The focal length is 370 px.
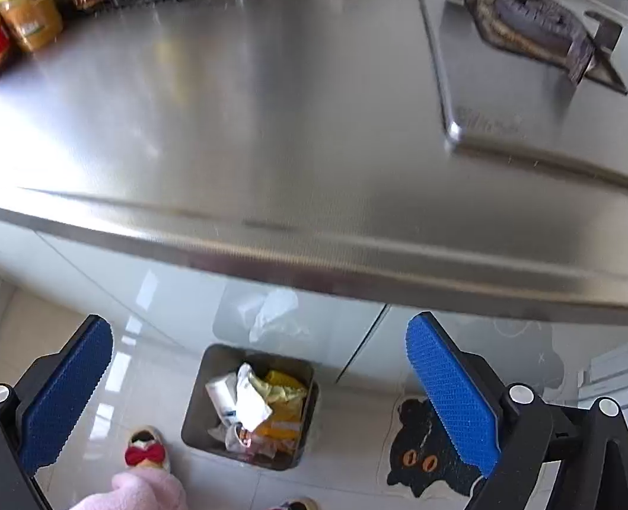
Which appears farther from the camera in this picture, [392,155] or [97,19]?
[97,19]

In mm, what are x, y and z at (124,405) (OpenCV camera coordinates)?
(-512, 442, 870)

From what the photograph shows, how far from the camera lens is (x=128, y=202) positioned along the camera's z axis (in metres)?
0.206

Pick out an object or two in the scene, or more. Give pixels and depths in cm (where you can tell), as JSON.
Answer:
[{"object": "gas hob", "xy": [547, 28]}, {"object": "yellow wrapper", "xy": [284, 390], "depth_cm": 62.0}]

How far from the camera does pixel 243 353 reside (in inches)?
25.62

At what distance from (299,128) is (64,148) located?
18.6cm

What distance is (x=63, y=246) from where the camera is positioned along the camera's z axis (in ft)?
1.135

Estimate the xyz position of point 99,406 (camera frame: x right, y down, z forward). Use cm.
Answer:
(-59.7, 46.2, 86.3)

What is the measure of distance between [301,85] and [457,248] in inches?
6.40

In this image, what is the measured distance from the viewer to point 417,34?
29.0 centimetres

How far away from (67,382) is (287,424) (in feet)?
1.940

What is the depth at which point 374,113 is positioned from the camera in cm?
23.8

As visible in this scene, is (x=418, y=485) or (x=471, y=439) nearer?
(x=471, y=439)

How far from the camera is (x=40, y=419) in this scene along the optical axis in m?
0.058

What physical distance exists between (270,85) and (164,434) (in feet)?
3.052

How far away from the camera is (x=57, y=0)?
1.038 ft

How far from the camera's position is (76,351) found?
0.262 feet

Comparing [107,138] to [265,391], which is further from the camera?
[265,391]
